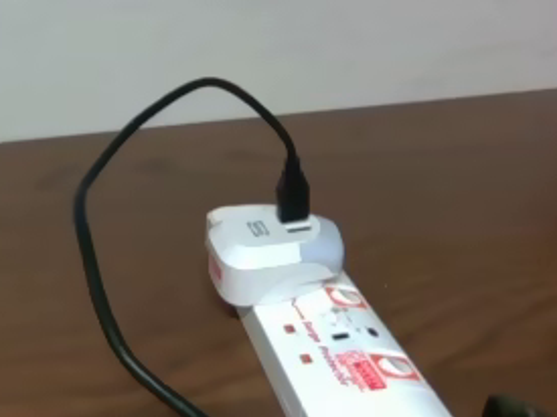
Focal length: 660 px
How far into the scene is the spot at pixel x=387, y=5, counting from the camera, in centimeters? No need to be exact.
About 66cm from the camera.
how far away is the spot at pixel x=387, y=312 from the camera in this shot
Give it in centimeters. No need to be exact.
40cm, roughly.
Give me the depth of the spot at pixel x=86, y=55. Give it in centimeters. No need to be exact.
57cm, roughly.
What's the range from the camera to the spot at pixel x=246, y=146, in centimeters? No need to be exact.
59cm.
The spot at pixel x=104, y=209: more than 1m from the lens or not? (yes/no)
no
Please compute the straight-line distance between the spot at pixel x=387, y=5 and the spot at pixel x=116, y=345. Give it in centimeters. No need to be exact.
Looks like 44cm.
